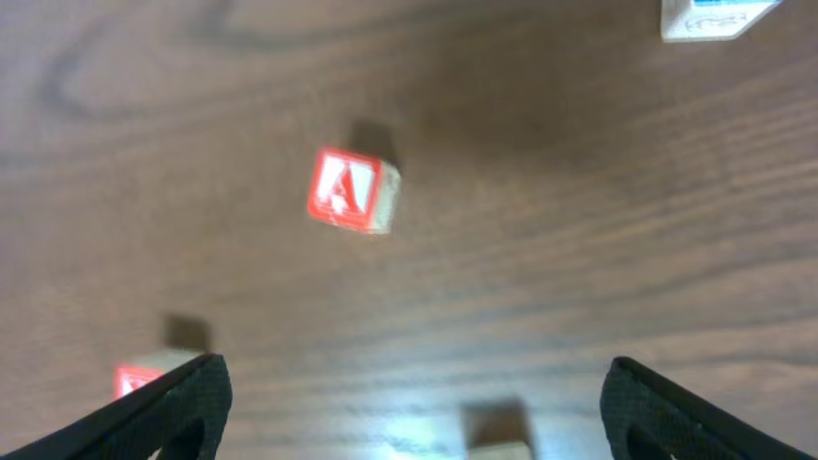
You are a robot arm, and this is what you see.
(1) Which vertical edge of the picture, left or right, is furthest from the block at [697, 19]?
Solution: Left.
(2) Project the centers of the block at [697, 19] and the red-faced cube at [355, 180] onto the image's horizontal axis. Which end of the resulting interval, right or left, comes from the block at [697, 19]?
Solution: Right.
(3) Zoomed in at the top of this image and scrolling down, which of the red-faced cube at [355, 180] or the block at [697, 19] comes into view first?
Solution: The block.
